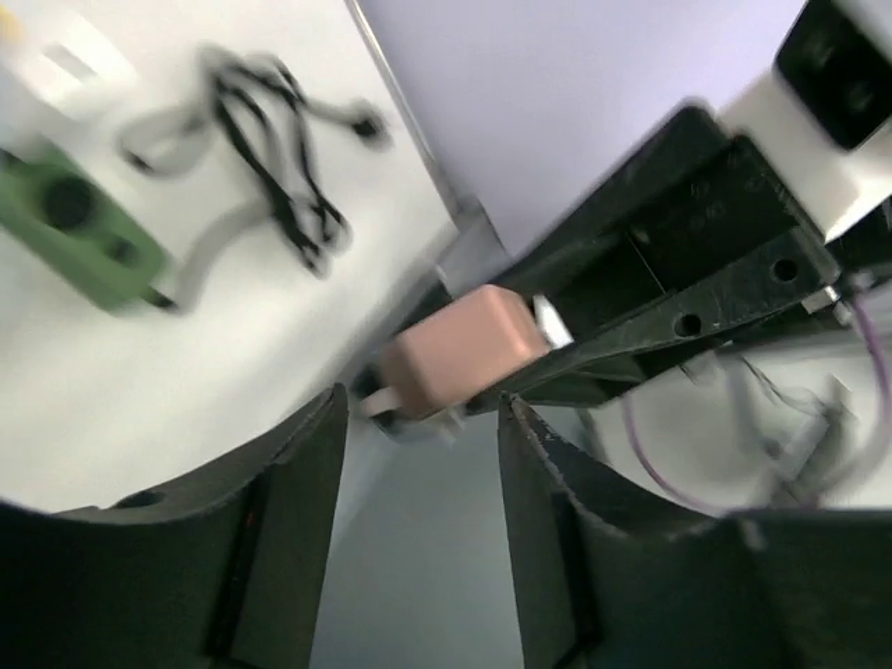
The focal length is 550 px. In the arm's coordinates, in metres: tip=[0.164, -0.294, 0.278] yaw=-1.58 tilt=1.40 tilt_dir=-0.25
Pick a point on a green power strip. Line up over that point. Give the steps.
Green power strip: at (70, 222)
Spot straight below the gripper: (29, 475)
Offset right in the picture ≈ -0.029 m, ignoring height (the point only appears right of the landing spot because of the viewpoint)
Offset up in the picture ≈ 0.133 m
Picture right, in the arm's axes = (cos(yaw), sin(yaw)) = (cos(-1.58), sin(-1.58)) = (-0.009, -1.000)
Picture up, in the arm's axes = (-sin(yaw), cos(yaw)) = (1.000, -0.009)
Move = offset right × picture right + offset up × picture up = -0.029 × (-0.009, -1.000) + 0.133 × (1.000, -0.009) = (0.133, 0.028) m
Goal = tip + move = (0.164, -0.294) + (0.133, 0.028) = (0.297, -0.266) m
Length of the move = √(0.133² + 0.028²) = 0.136 m
Already lined up (within 0.02 m)? 0.136 ≥ 0.02, so no
